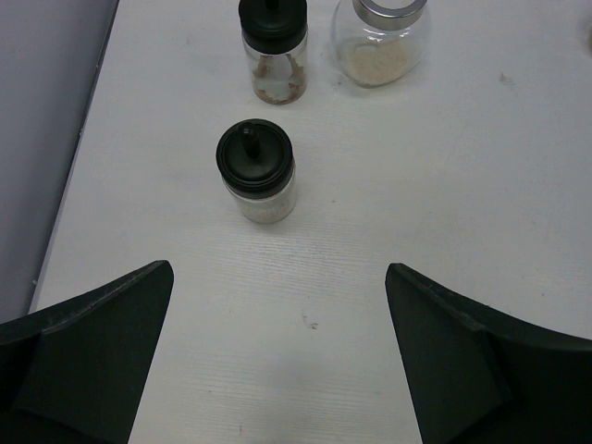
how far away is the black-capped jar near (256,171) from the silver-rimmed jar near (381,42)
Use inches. 7.4
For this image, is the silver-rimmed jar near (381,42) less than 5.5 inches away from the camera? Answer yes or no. no
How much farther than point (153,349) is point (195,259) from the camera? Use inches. 9.6
